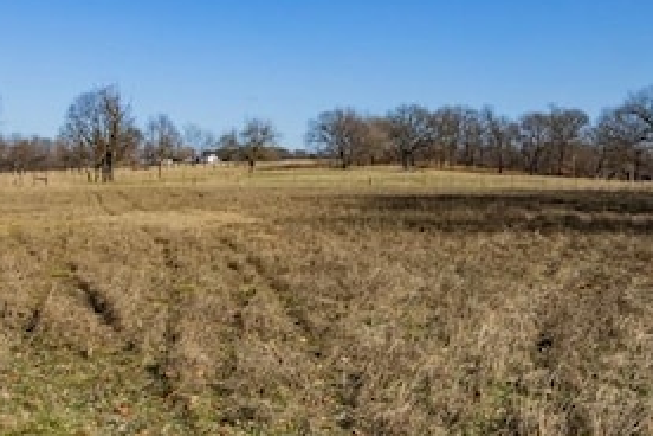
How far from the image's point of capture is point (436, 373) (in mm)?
8455

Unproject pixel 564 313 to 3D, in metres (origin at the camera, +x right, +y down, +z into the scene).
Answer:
(3.76, 1.53, 11.42)

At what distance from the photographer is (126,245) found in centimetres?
1897

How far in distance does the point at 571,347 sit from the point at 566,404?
2133 mm

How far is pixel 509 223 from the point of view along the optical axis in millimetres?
25355

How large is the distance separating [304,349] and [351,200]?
28.5m

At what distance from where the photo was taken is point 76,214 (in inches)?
1155

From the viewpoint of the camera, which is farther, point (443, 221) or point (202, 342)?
point (443, 221)

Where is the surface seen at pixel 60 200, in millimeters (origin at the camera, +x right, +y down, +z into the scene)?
(-16696, -1084, 39296)

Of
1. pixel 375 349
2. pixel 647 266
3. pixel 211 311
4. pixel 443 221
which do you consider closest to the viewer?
pixel 375 349

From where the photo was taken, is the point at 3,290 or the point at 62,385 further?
the point at 3,290

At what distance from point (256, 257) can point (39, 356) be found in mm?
8484

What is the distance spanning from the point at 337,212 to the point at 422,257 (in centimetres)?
1328

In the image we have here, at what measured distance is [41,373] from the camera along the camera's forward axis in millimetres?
8392

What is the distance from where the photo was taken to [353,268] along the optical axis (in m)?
15.0

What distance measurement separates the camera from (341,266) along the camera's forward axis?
50.8 feet

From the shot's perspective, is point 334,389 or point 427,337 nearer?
point 334,389

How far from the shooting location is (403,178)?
69052mm

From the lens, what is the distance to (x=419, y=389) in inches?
316

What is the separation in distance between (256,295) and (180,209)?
2076 cm

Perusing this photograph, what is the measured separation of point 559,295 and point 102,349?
27.1 ft

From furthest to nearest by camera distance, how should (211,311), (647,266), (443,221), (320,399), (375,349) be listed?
(443,221) > (647,266) > (211,311) > (375,349) > (320,399)

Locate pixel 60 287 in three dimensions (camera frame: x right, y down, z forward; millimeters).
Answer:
(-5588, 1464, 13224)
